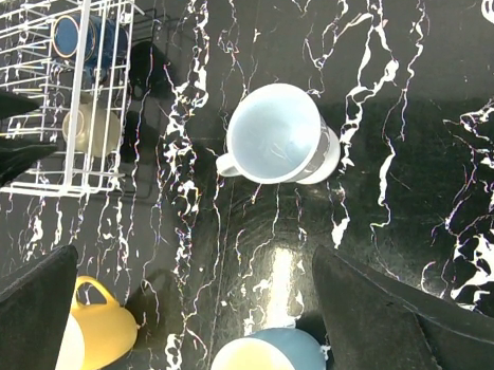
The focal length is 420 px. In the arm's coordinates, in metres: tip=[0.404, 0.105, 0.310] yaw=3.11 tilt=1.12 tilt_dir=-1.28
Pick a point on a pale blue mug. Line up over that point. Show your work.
Pale blue mug: pixel (298, 365)
Going straight down, the gripper lands at: (368, 259)
Gap right in the image ≈ -0.041 m
Gap up in the image ≈ -0.084 m
Image right, in the arm's axes = (cos(yaw), sin(yaw)) = (cos(3.11), sin(3.11)) = (-1.000, 0.032)
Image up, in the arm's axes = (-sin(yaw), cos(yaw)) = (-0.032, -1.000)
Move = gap right × image right + gap up × image up = -0.041 × (-1.000, 0.032) + (-0.084) × (-0.032, -1.000) = (0.044, 0.083) m
Target = tip + move = (0.404, 0.105) + (0.044, 0.083) = (0.448, 0.188) m
Distance to move = √(0.044² + 0.083²) = 0.094 m
Lined up before moving (within 0.02 m)? 0.094 ≥ 0.02, so no
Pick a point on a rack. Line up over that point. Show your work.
Rack: pixel (75, 100)
Going straight down, the gripper lands at: (368, 259)
Gap right in the image ≈ -0.284 m
Gap up in the image ≈ 0.185 m
Image right, in the arm's axes = (cos(yaw), sin(yaw)) = (cos(3.11), sin(3.11)) = (-1.000, 0.032)
Image up, in the arm's axes = (-sin(yaw), cos(yaw)) = (-0.032, -1.000)
Move = gap right × image right + gap up × image up = -0.284 × (-1.000, 0.032) + 0.185 × (-0.032, -1.000) = (0.278, -0.194) m
Target = tip + move = (0.404, 0.105) + (0.278, -0.194) = (0.682, -0.089) m
Distance to move = √(0.278² + (-0.194)²) = 0.339 m
Lined up before moving (within 0.02 m)? 0.339 ≥ 0.02, so no
